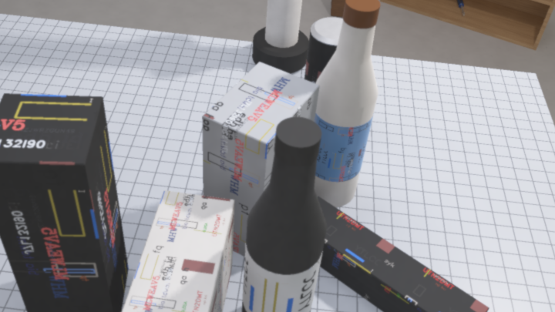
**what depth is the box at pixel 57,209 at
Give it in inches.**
17.0

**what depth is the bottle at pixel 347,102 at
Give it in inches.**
22.6

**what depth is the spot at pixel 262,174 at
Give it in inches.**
20.8

